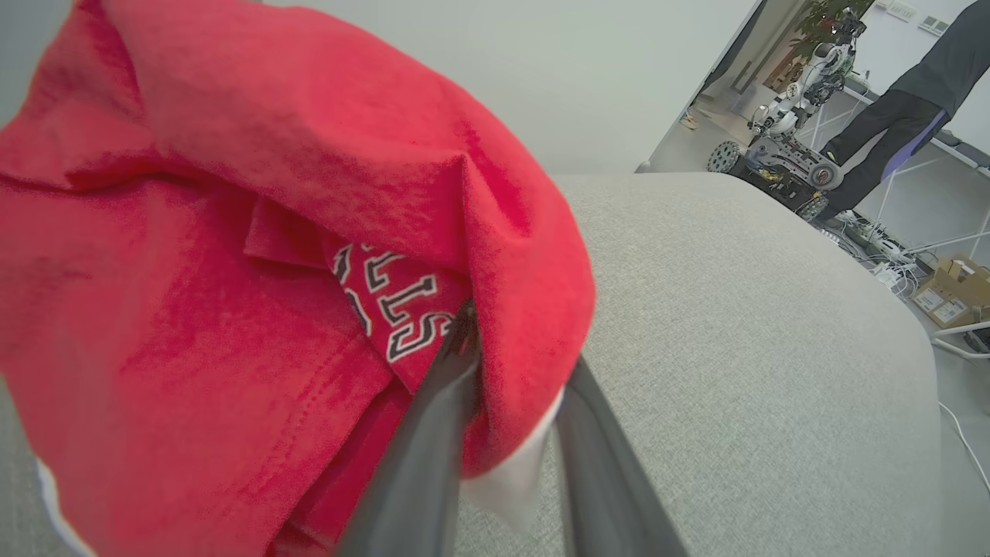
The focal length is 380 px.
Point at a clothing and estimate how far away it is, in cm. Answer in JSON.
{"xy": [902, 114], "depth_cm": 172.7}
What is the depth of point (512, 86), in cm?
61.7
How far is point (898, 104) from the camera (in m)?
1.725
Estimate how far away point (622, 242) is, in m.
0.361
